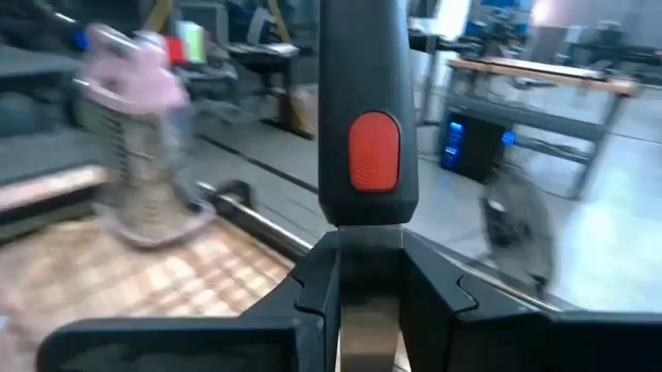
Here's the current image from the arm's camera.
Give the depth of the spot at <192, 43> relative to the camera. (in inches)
The camera is 85.4 in from the spot at <192, 43>.
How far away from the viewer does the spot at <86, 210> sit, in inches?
Roughly 19.8 in.
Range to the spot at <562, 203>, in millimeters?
Estimated at 2377 mm.
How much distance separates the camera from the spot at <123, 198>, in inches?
That's 16.9 in.
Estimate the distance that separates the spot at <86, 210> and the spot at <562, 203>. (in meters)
About 2.733 m, straight-line.
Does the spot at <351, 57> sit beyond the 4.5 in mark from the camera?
No
